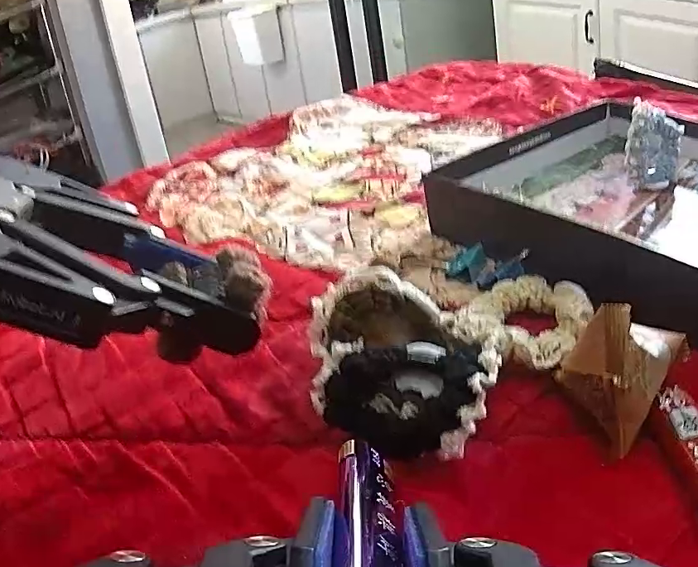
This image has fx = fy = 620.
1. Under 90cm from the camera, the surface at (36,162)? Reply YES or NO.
NO
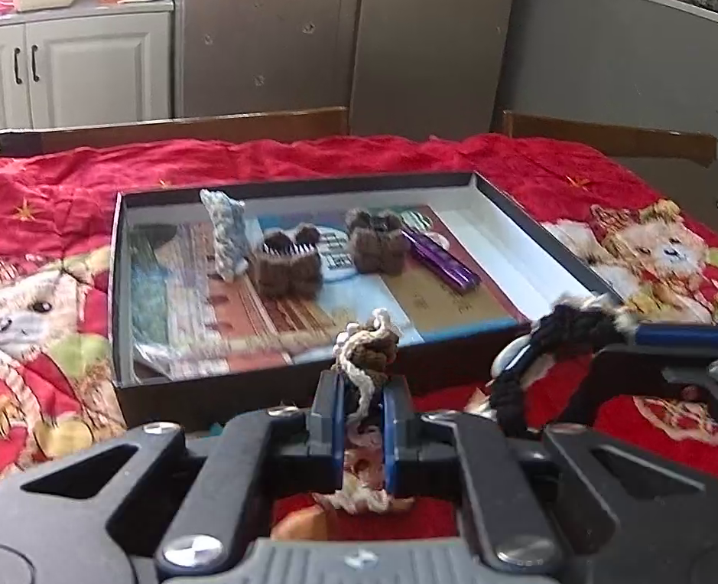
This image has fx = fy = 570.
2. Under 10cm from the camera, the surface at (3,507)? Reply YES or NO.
YES
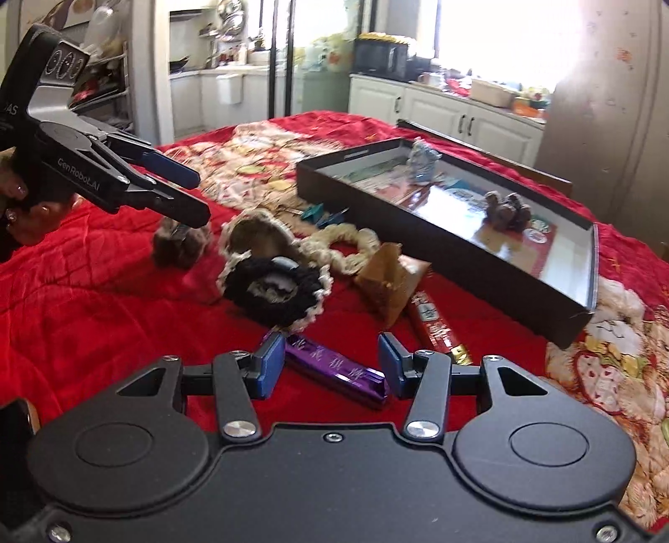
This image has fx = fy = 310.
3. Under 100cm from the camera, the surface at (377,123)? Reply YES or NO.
YES
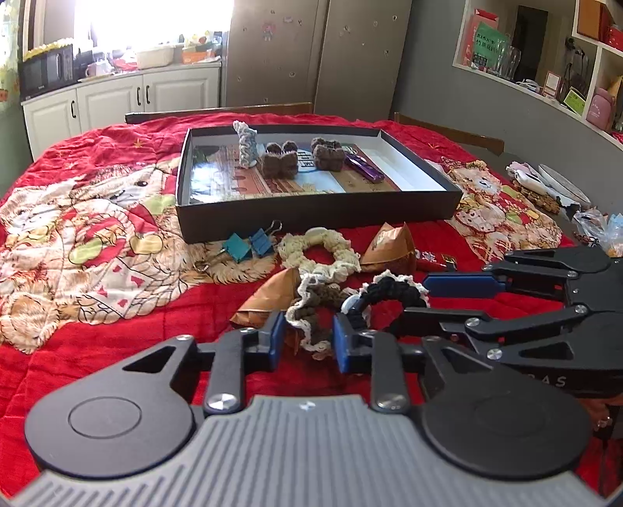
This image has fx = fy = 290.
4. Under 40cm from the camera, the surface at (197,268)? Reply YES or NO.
YES
